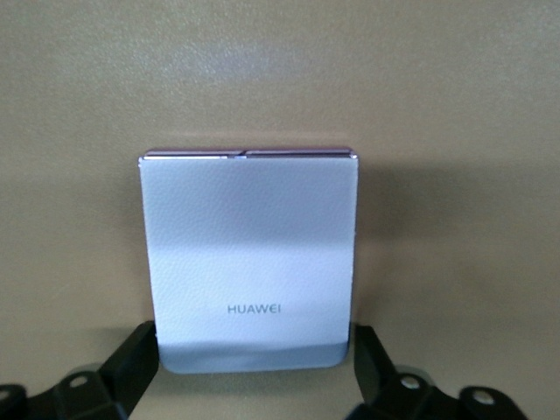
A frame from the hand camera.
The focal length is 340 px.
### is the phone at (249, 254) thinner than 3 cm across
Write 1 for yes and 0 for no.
0

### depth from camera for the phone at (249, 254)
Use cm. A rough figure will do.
13 cm

